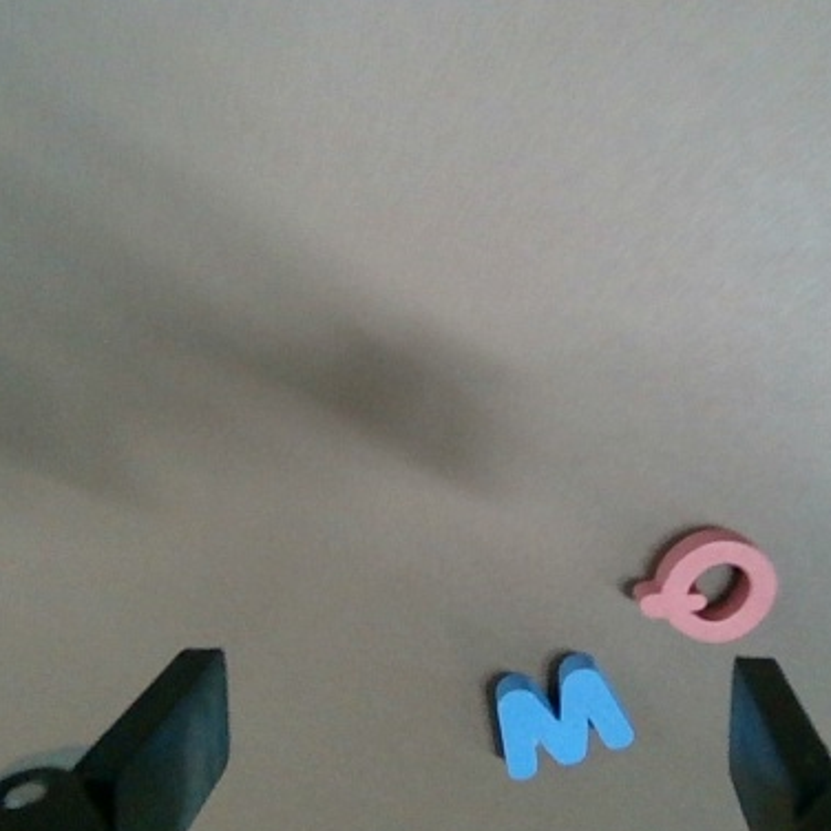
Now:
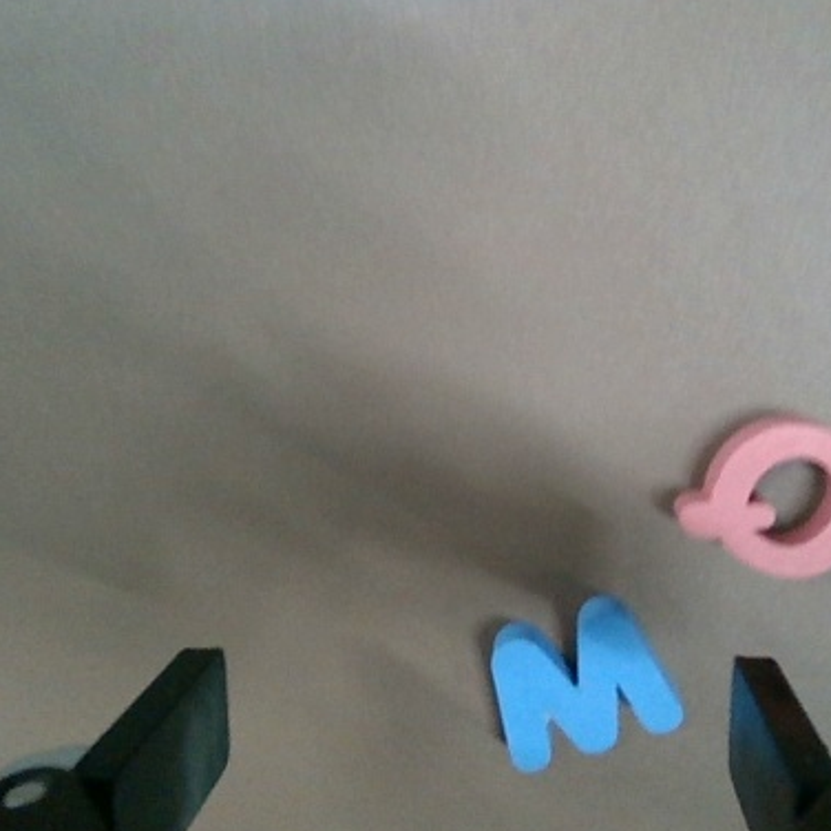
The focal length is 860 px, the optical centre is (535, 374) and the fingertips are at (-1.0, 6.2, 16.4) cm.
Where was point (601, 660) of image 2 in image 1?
[577, 699]
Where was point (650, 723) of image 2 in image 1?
[611, 743]
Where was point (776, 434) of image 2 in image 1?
[710, 546]
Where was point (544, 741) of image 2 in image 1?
[533, 757]
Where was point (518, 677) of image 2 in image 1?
[516, 714]
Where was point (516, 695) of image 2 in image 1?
[512, 724]
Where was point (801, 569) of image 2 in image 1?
[722, 637]
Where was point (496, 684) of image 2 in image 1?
[498, 716]
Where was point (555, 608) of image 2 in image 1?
[542, 663]
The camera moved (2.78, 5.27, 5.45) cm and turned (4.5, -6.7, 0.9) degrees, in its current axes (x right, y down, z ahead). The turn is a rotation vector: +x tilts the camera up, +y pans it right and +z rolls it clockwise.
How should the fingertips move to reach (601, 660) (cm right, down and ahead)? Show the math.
In image 1: (577, 699)
Lens distortion: small
With the camera's turn undone = (577, 699) rotated by (-4.5, 6.7, -0.9) degrees = (688, 782)
Disparity in y = 782 - 660 = 122 px
Pixels from centre = 782 - 374 = 408 px
Depth = (focal length * move down - pixels from centre * move ahead) / disparity = (860 * 5.27 - 408 * 5.45) / 122 = (4532.2 - 2223.6) / 122 = 2308.6 / 122 = 18.9 cm
Right of the camera = (x - centre x) * depth / focal length = (601 - 535) * 18.9 / 860 = 1.5 cm
Down from the camera = (y - centre y) * depth / focal length = (660 - 374) * 18.9 / 860 = 6.3 cm
From the fingertips = (right, down, depth) - fingertips = (1.5, 6.3, 18.9) - (-1.0, 6.2, 16.4) = (2.5, 0.1, 2.5) cm
Is that point where the fingertips would close? no
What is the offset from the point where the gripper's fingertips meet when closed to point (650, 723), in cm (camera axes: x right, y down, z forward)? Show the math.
In image 1: (611, 743)
Lens distortion: small
With the camera's turn undone = (611, 743) rotated by (-4.5, 6.7, -0.9) degrees = (726, 832)
Disparity in y = 832 - 723 = 109 px
Pixels from centre = 832 - 374 = 458 px
Depth = (focal length * move down - pixels from centre * move ahead) / disparity = (860 * 5.27 - 458 * 5.45) / 109 = (4532.2 - 2496.1) / 109 = 2036.1 / 109 = 18.7 cm
Right of the camera = (x - centre x) * depth / focal length = (650 - 535) * 18.7 / 860 = 2.5 cm
Down from the camera = (y - centre y) * depth / focal length = (723 - 374) * 18.7 / 860 = 7.6 cm
From the fingertips = (right, down, depth) - fingertips = (2.5, 7.6, 18.7) - (-1.0, 6.2, 16.4) = (3.5, 1.4, 2.3) cm
Is that point where the fingertips would close? no
